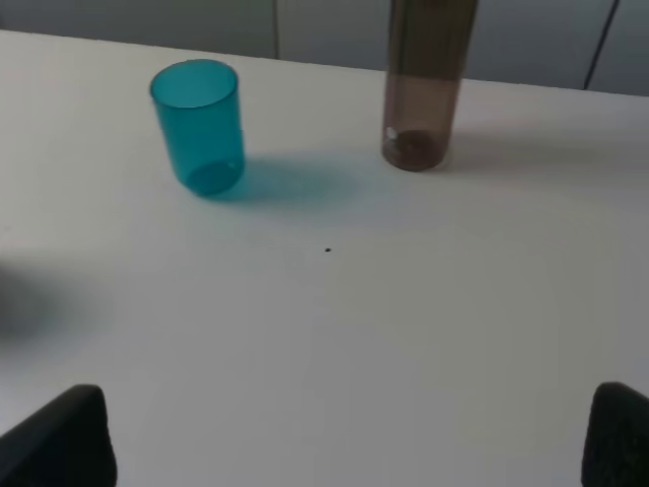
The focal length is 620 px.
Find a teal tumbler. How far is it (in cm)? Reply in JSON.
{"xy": [195, 93], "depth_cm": 55.7}
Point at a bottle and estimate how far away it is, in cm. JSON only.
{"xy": [429, 29], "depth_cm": 45.9}
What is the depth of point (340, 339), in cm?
44.6
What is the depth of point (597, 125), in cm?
61.0
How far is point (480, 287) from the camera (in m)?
0.476
